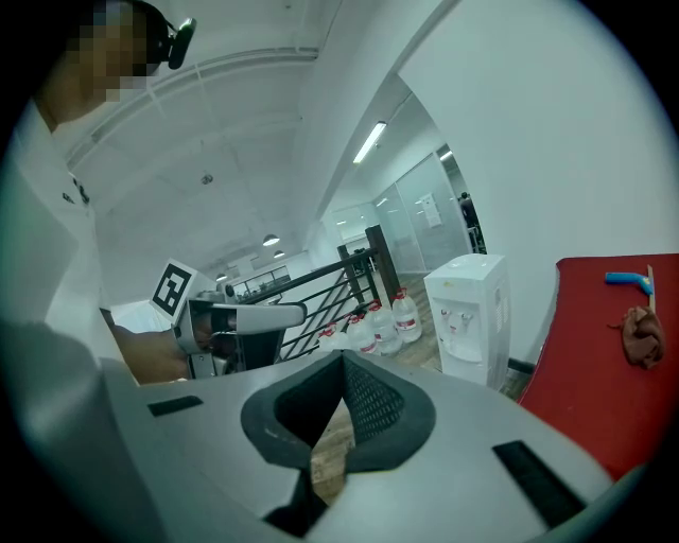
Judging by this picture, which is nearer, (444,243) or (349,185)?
(444,243)

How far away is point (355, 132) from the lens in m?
1.260

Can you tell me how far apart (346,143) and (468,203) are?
423.8 cm

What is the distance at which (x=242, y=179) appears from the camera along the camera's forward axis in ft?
9.408

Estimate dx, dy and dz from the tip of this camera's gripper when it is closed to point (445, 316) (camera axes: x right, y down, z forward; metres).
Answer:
(0.491, 0.148, 0.544)

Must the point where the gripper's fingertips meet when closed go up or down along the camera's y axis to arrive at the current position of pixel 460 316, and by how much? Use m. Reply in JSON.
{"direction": "down", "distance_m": 0.136}

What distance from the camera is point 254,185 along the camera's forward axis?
3.198 m

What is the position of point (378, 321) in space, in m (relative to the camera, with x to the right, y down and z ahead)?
(0.362, 0.464, 1.464)

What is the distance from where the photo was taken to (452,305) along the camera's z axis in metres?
0.612

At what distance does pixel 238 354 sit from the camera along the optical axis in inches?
7.12

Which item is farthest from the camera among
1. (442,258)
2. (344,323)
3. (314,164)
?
(442,258)

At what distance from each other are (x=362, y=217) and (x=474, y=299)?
167.13 inches

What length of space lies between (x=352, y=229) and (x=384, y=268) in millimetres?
2755

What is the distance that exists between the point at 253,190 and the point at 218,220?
1.299 meters

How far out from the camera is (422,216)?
3.215 m

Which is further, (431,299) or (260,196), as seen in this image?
(260,196)

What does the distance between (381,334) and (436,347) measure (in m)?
0.535

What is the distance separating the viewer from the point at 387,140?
9.429ft

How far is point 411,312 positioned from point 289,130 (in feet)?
11.256

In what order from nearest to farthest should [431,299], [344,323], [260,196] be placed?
[431,299]
[344,323]
[260,196]

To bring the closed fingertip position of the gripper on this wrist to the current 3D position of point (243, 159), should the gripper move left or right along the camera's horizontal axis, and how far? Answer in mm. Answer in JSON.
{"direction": "left", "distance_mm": 1815}

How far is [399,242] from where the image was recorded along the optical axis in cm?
414.0

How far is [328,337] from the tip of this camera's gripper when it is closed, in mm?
1339

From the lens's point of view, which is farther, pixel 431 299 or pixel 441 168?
pixel 441 168

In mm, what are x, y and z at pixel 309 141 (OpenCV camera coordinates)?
(-482, -2065, 2088)

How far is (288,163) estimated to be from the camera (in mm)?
3106

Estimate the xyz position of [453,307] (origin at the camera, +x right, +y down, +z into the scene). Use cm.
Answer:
(49.3, 14.8, 60.7)
